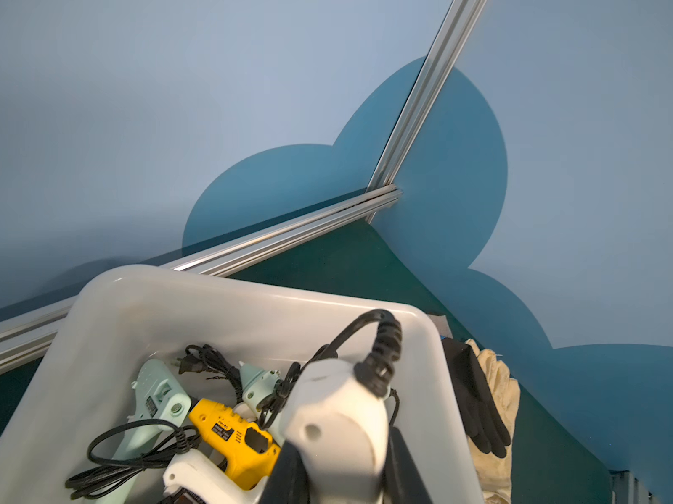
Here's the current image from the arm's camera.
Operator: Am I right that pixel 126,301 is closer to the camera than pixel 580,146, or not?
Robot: Yes.
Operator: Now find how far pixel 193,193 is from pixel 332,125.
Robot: 21 cm.
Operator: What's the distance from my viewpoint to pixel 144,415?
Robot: 28 cm.
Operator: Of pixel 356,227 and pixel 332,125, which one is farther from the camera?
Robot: Pixel 356,227.
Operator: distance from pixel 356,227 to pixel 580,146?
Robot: 39 cm.
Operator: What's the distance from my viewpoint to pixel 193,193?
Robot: 34 cm.
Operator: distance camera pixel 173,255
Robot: 39 cm.
